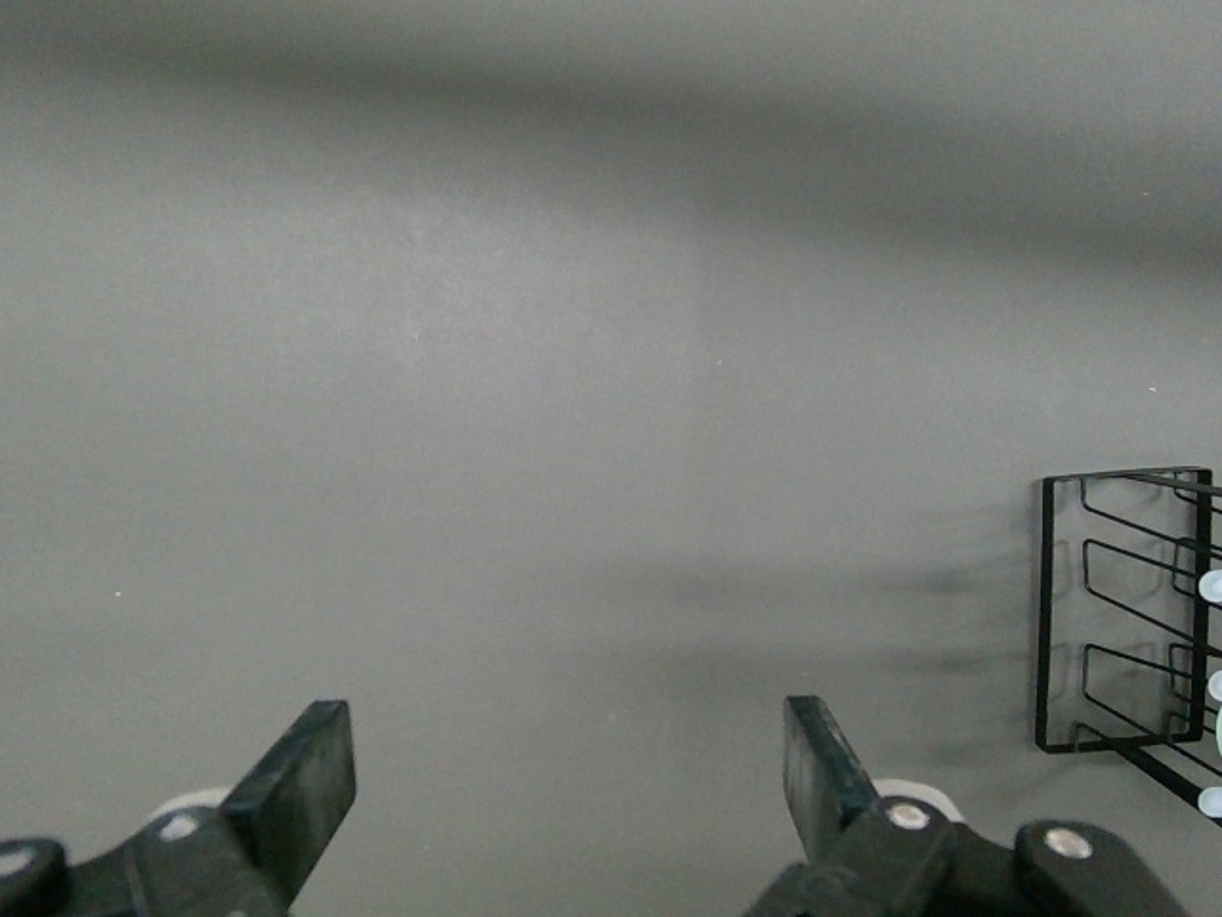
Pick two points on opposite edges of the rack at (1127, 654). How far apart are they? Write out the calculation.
Real size ~ 23.2 cm
Opposite edges: (1128, 470), (1128, 759)
Size in the image = 759 - 470 = 289 px
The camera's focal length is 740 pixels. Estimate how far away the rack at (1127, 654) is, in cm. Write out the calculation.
Distance from the camera = focal length * real size / size in the image = 740 * 23.2 / 289 = 59.4 cm
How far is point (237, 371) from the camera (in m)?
0.55
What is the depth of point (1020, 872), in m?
0.10
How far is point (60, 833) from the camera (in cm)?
57.9
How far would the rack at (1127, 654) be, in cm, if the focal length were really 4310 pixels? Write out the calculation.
Distance from the camera = focal length * real size / size in the image = 4310 * 23.2 / 289 = 346.0 cm
